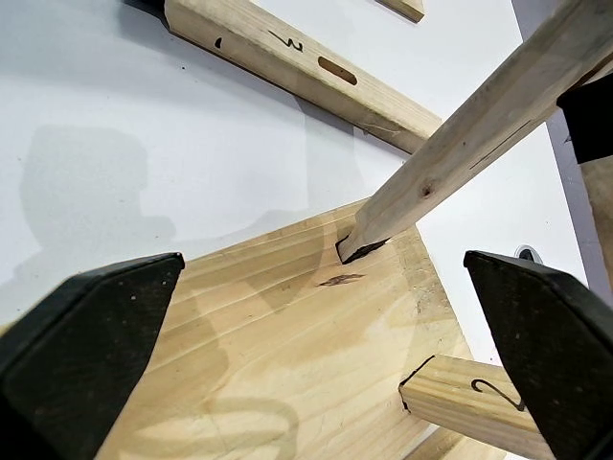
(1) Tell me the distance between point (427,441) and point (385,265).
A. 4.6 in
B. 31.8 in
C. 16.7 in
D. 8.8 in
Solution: A. 4.6 in
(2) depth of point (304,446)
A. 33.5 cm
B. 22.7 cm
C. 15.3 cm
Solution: C. 15.3 cm
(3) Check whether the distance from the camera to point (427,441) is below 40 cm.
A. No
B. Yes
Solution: B. Yes
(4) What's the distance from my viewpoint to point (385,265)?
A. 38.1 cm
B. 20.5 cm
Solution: B. 20.5 cm
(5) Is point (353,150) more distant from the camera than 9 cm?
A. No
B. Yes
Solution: B. Yes
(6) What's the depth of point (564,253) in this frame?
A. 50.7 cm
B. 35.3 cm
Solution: B. 35.3 cm
